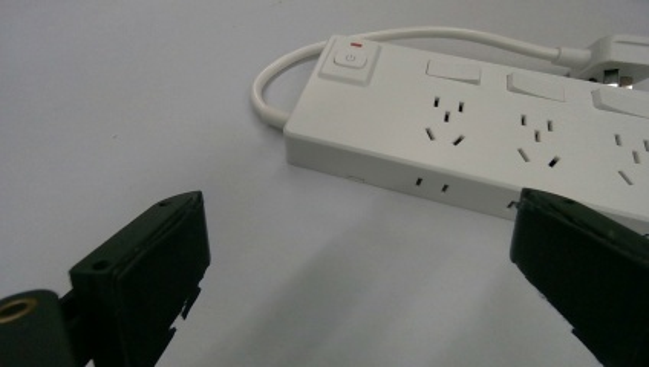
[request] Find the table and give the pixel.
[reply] (136, 100)
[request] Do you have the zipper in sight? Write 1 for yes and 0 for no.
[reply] 0
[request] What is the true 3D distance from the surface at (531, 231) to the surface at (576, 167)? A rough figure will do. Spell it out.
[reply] ninety-seven millimetres
